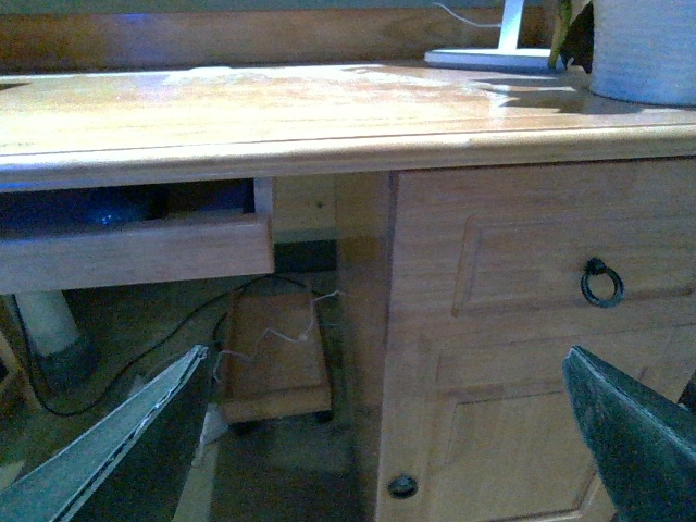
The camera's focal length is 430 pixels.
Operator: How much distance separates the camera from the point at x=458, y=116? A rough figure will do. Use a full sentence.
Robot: The camera's distance to the point at x=458, y=116 comes out to 38 cm.
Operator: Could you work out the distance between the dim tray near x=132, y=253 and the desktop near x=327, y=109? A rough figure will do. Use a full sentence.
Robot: The actual distance between the dim tray near x=132, y=253 and the desktop near x=327, y=109 is close to 22 cm.
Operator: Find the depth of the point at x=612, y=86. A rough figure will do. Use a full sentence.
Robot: From where the picture was taken, the point at x=612, y=86 is about 44 cm away.
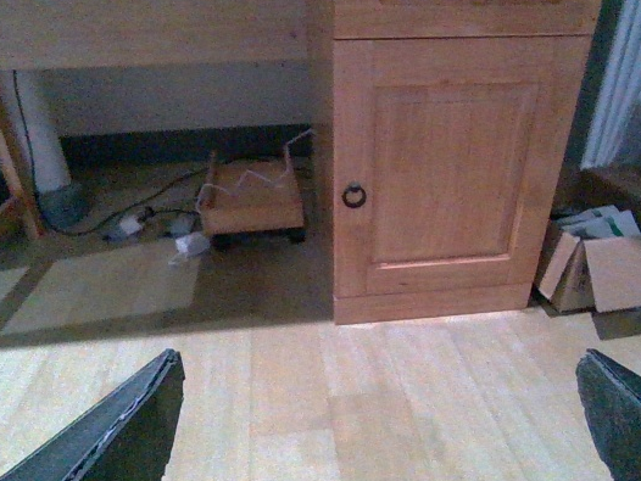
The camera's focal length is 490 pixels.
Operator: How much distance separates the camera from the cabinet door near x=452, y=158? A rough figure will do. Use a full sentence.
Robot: The camera's distance to the cabinet door near x=452, y=158 comes out to 85 cm.
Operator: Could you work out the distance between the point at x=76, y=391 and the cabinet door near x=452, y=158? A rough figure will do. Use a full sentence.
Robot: The actual distance between the point at x=76, y=391 and the cabinet door near x=452, y=158 is close to 77 cm.
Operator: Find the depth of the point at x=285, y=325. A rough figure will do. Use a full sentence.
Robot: From where the picture was taken, the point at x=285, y=325 is about 97 cm away.
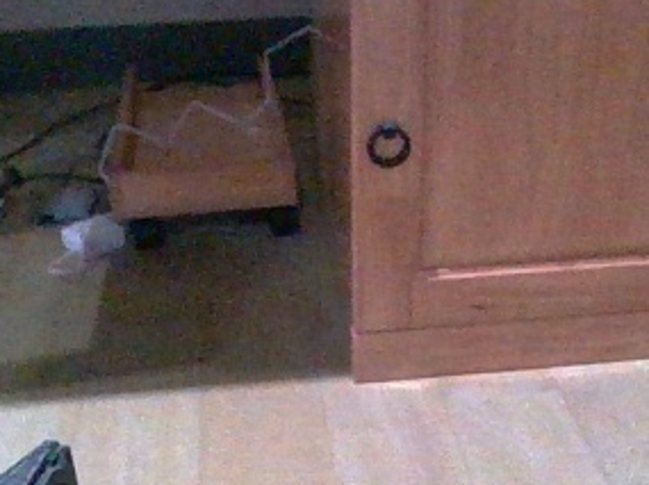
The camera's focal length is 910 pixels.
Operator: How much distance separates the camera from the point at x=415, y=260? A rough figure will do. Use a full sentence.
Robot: The camera's distance to the point at x=415, y=260 comes out to 92 cm.
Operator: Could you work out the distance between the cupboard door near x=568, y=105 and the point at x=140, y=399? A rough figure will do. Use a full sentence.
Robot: The actual distance between the cupboard door near x=568, y=105 and the point at x=140, y=399 is close to 54 cm.
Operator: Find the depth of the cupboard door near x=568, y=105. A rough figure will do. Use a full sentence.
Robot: From where the picture was taken, the cupboard door near x=568, y=105 is about 85 cm away.
